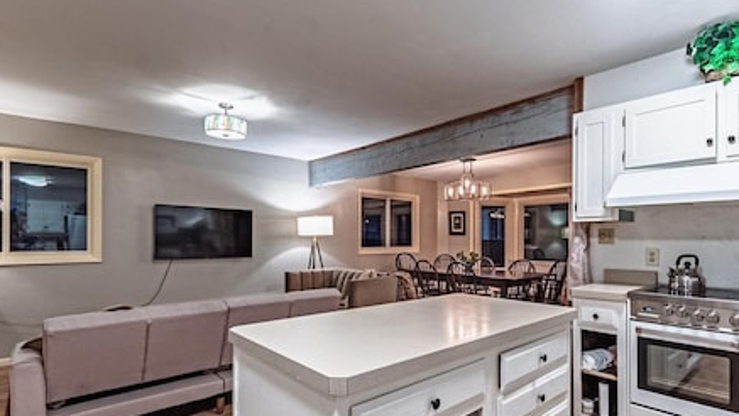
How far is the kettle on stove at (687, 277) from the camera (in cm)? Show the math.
Edge pixels: (687, 253), (687, 296)
Physical size ~ 25.5 cm
Size in pixels = 296 - 253 = 43 px
Focal length ~ 420 px
Depth = focal length * physical size / size in pixels = 420 * 25.5 / 43 = 249.1 cm
